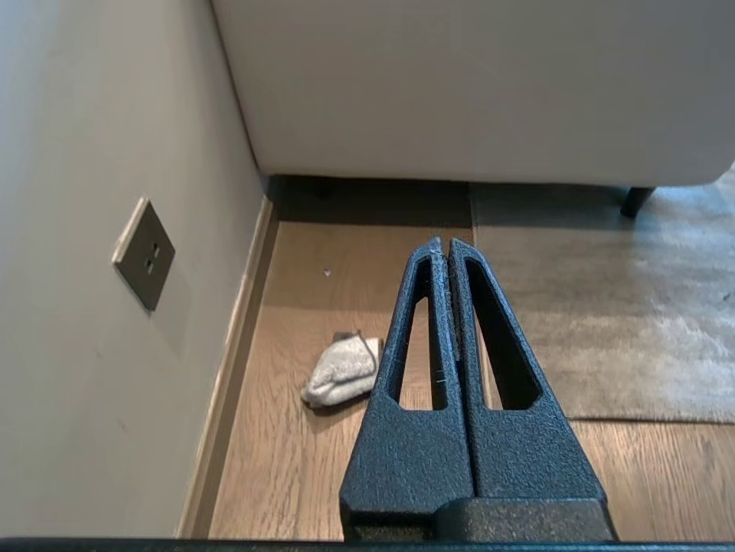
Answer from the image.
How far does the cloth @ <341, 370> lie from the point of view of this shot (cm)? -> 75.7
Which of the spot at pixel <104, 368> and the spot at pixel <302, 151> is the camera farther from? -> spot at pixel <302, 151>
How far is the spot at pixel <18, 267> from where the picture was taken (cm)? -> 35.7
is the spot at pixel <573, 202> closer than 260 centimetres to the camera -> yes
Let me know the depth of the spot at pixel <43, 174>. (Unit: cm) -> 37.9
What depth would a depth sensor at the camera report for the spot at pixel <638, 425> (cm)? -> 76.4
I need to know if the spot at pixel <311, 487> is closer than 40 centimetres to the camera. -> no
